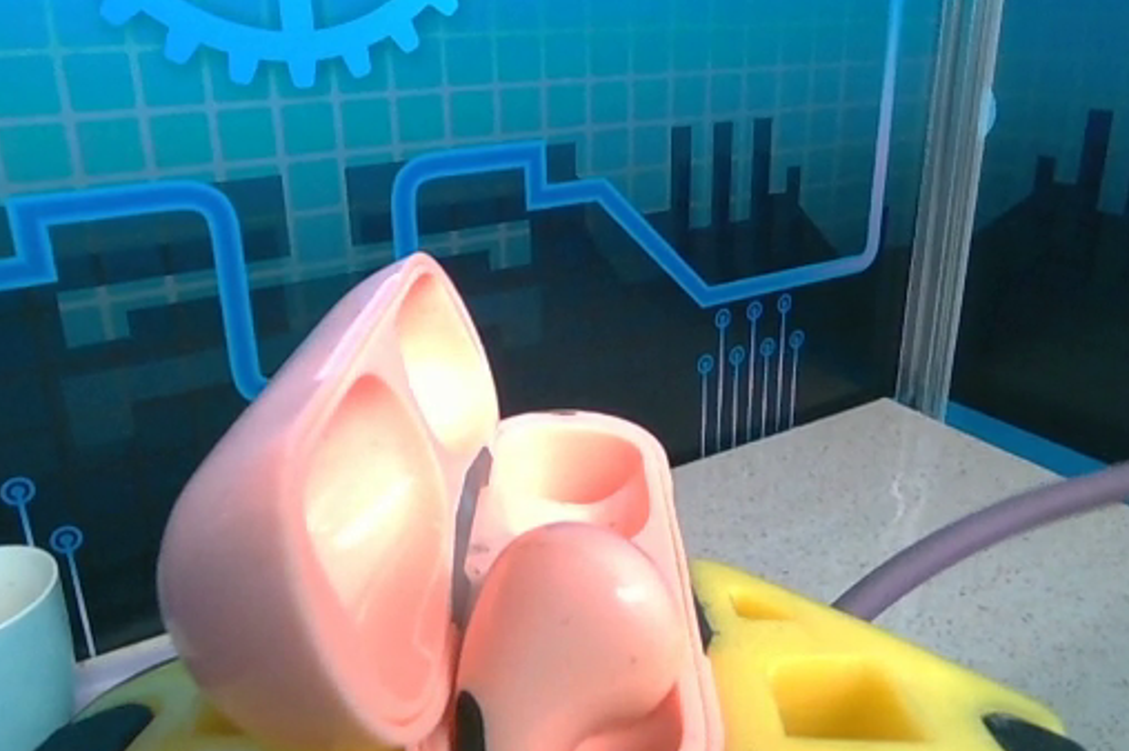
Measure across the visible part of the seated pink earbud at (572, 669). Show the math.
Actual size ≈ 1.4 cm
Opposite edges: (466, 634), (662, 699)
Size in the image = √((662 − 466)² + (699 − 634)²) = 206 px
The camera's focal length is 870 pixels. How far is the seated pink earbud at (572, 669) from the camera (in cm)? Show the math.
Depth = focal length × actual size / size in the image = 870 × 1.4 / 206 = 5.9 cm
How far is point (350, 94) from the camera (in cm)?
54.6
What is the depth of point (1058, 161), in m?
0.76
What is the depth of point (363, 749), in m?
0.06
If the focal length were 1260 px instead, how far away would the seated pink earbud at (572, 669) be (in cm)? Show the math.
Depth = focal length × actual size / size in the image = 1260 × 1.4 / 206 = 8.6 cm
